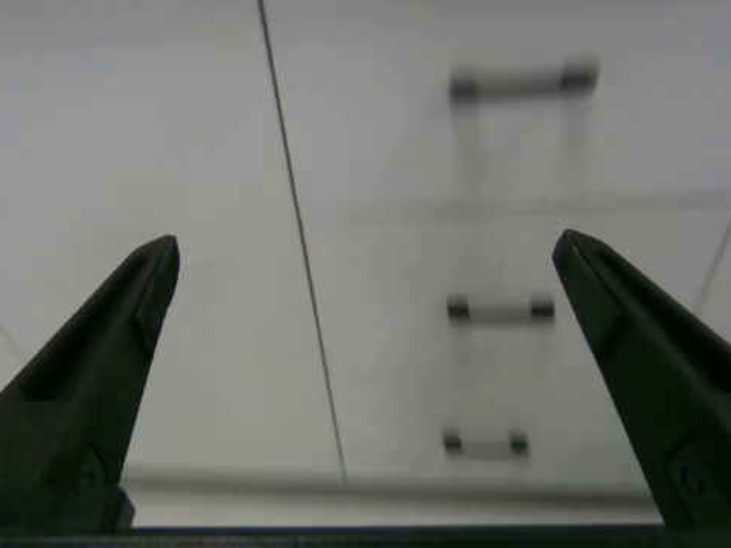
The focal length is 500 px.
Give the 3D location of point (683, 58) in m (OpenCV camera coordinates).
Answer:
(0.214, -0.145, 0.356)

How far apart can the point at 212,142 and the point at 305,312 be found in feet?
0.62

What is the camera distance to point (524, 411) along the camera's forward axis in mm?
584

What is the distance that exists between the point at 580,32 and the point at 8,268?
553 millimetres

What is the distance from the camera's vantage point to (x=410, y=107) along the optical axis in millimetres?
384

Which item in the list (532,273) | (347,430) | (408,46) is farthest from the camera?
(347,430)

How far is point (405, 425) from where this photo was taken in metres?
0.61

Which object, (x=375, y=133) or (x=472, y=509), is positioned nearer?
(x=375, y=133)

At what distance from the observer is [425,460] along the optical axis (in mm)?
649

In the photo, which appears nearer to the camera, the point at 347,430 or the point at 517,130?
the point at 517,130

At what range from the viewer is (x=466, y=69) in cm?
36.5

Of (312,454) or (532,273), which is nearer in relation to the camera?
(532,273)

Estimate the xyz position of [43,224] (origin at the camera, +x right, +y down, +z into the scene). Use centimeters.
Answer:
(-30.6, -4.7, 46.2)

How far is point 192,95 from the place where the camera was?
38.4 centimetres

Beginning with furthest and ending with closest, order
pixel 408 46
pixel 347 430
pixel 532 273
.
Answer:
pixel 347 430, pixel 532 273, pixel 408 46

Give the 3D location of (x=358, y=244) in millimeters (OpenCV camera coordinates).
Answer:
(-6, -26, 457)

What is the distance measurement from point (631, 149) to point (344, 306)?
0.906ft

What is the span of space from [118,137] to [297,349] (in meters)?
0.27

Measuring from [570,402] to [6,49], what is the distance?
623mm

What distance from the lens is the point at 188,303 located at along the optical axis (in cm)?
51.0

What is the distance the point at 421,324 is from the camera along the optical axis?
20.10 inches

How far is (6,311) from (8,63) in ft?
0.94

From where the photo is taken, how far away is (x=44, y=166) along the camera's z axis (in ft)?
1.40
